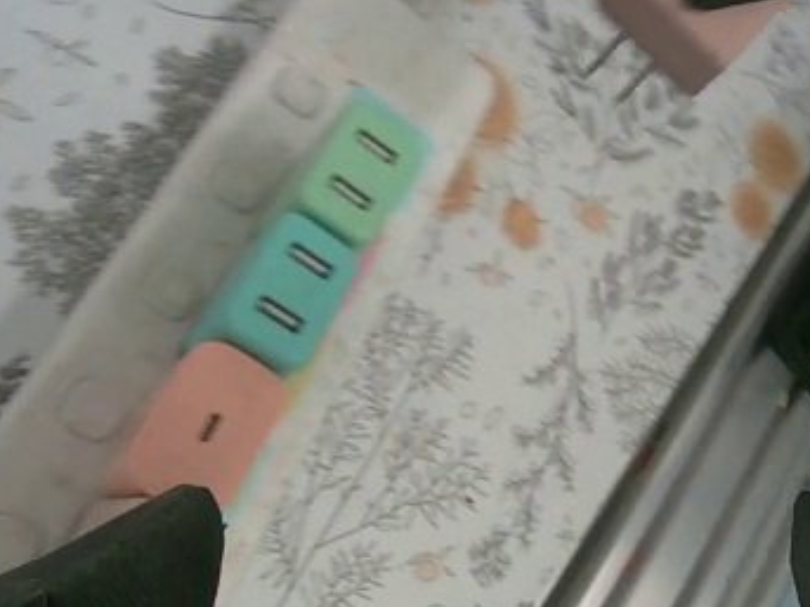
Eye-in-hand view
If you ran np.flipud on the photo, which side would the dusty pink plug located at (688,46) appear on, right or left?
Answer:
Right
With image x growing to the right, if the target is the dusty pink plug located at (688,46) and the gripper is at the teal plug located at (275,308), is the error (target x minus gripper x) negative or positive?
Answer:
Positive
If the image were cropped to keep only x >= width / 2, would the teal plug located at (275,308) be cut out?
Answer:
Yes
